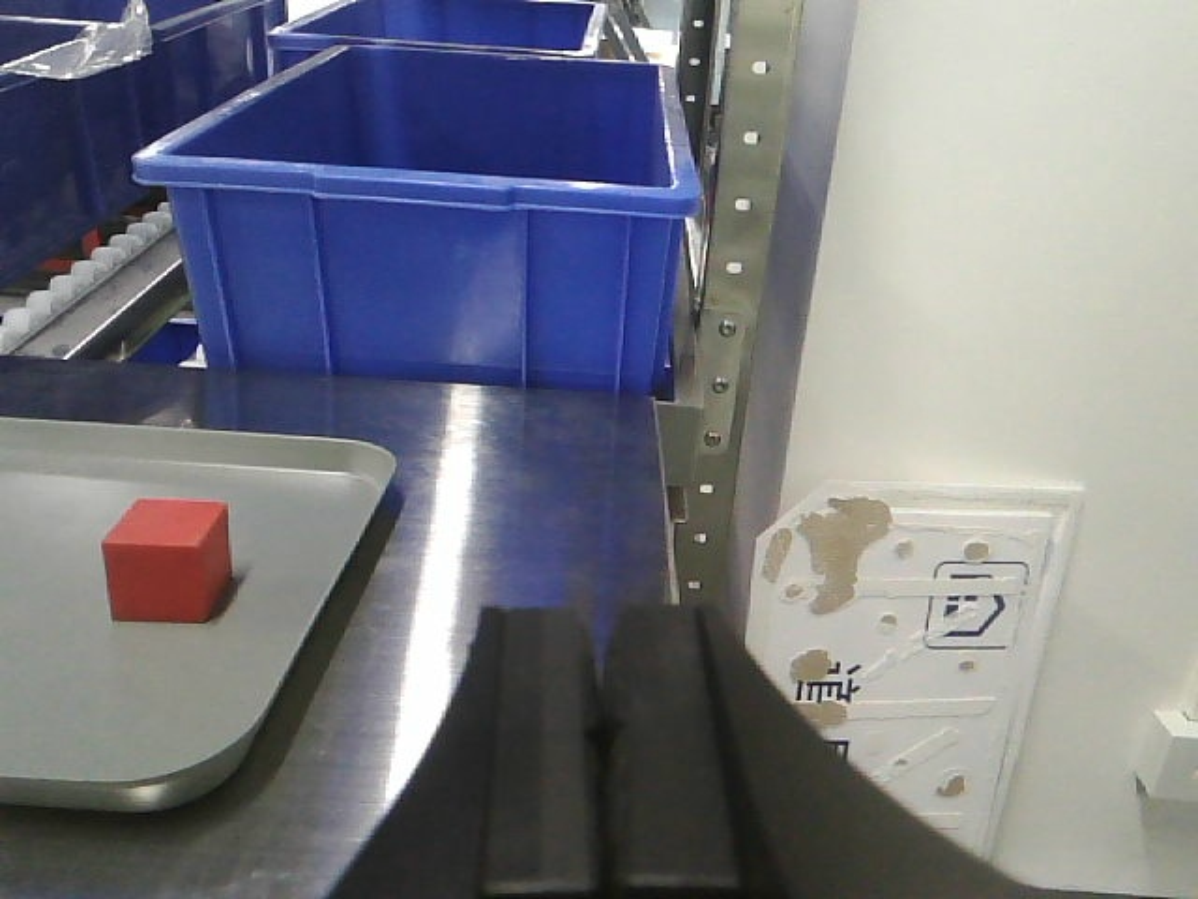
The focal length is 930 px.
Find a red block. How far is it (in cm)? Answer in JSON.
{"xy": [165, 559], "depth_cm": 34.2}
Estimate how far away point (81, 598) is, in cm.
36.8
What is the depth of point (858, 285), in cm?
81.2
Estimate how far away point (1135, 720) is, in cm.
99.5
